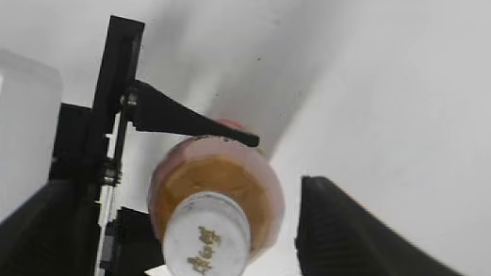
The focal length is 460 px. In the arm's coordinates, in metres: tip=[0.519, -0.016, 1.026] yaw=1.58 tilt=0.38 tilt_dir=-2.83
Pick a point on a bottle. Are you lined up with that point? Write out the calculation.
Bottle: at (215, 199)
Spot straight below the gripper: (204, 163)
Offset right in the image ≈ 0.006 m
Offset up in the image ≈ -0.007 m
Image right, in the arm's axes = (cos(yaw), sin(yaw)) = (cos(1.58), sin(1.58)) = (-0.009, 1.000)
Image up, in the arm's axes = (-sin(yaw), cos(yaw)) = (-1.000, -0.009)
Move = offset right · image right + offset up · image up = 0.006 · (-0.009, 1.000) + (-0.007) · (-1.000, -0.009) = (0.007, 0.006) m
Target = tip + move = (0.519, -0.016) + (0.007, 0.006) = (0.526, -0.010) m
Distance to move = √(0.007² + 0.006²) = 0.009 m
Lined up (within 0.02 m)? 0.009 < 0.02, so yes
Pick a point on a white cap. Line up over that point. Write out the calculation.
White cap: at (206, 235)
Spot straight below the gripper: (204, 163)
Offset right in the image ≈ 0.004 m
Offset up in the image ≈ -0.017 m
Image right, in the arm's axes = (cos(yaw), sin(yaw)) = (cos(1.58), sin(1.58)) = (-0.009, 1.000)
Image up, in the arm's axes = (-sin(yaw), cos(yaw)) = (-1.000, -0.009)
Move = offset right · image right + offset up · image up = 0.004 · (-0.009, 1.000) + (-0.017) · (-1.000, -0.009) = (0.017, 0.004) m
Target = tip + move = (0.519, -0.016) + (0.017, 0.004) = (0.536, -0.012) m
Distance to move = √(0.017² + 0.004²) = 0.017 m
Already lined up (within 0.02 m)? 0.017 < 0.02, so yes
